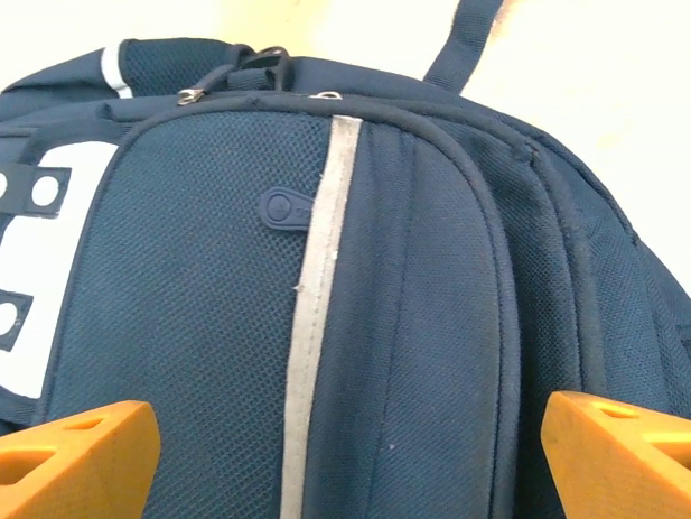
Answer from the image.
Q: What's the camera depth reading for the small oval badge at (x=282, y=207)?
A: That's 119 millimeters.
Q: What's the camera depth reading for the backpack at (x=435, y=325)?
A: That's 110 millimeters.
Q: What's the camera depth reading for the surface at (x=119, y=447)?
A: That's 80 millimeters.
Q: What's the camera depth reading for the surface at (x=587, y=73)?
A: That's 221 millimeters.
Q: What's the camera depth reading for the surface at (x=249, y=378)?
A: That's 113 millimeters.
